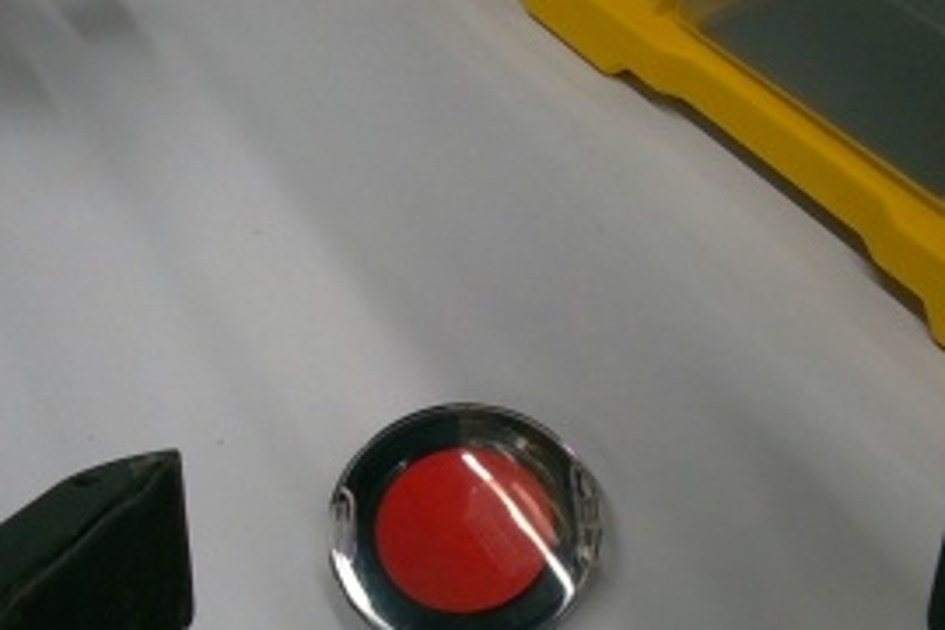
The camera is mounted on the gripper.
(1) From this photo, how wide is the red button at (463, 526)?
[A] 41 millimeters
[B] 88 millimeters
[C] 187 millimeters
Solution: [A]
